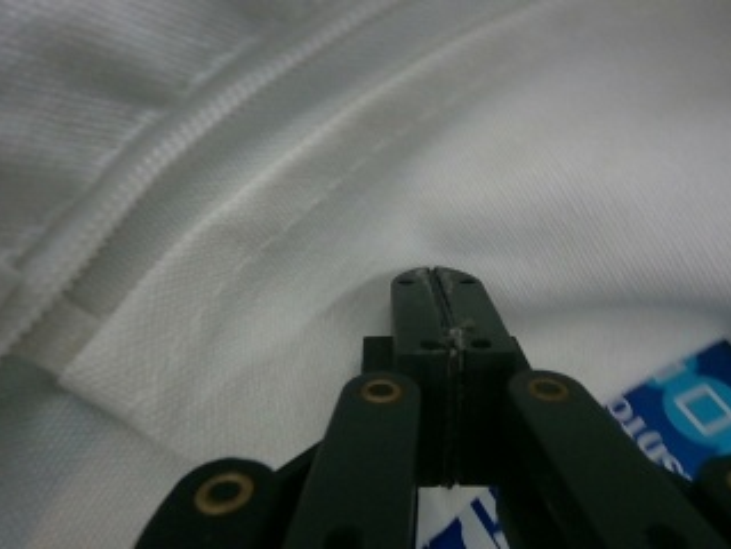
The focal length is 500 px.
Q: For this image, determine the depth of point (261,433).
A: Estimated at 12.8 centimetres.
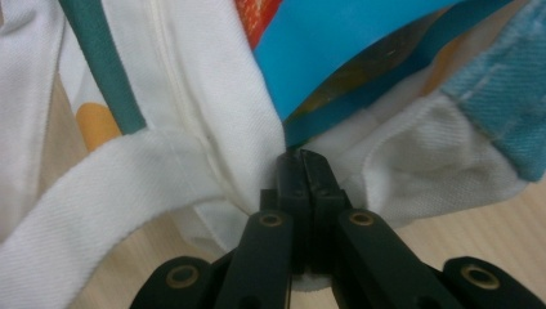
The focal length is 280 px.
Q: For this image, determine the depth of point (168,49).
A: Estimated at 9.7 centimetres.
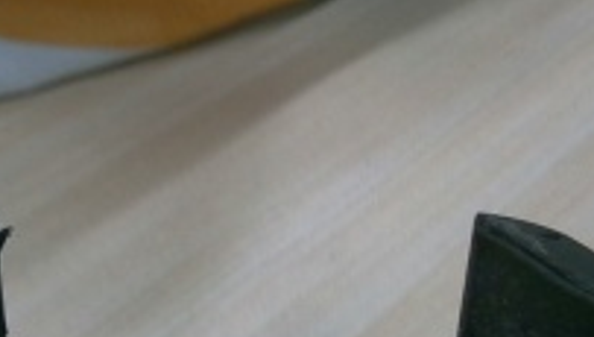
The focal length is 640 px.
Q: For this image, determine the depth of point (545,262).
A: Estimated at 8.6 centimetres.
